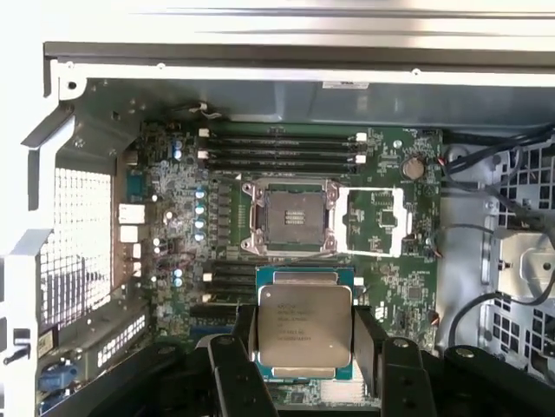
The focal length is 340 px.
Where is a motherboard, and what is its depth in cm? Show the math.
Position in the image: (244, 197)
Opposite edges: (150, 234), (432, 235)
Apparent size = sqrt((432 - 150)^2 + (235 - 234)^2) = 282 px
Actual size: about 27.9 cm
Depth = focal length * actual size / apparent size = 340 * 27.9 / 282 = 33.6 cm
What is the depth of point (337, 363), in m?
0.16
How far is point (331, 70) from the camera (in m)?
0.18
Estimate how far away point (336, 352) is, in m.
0.16
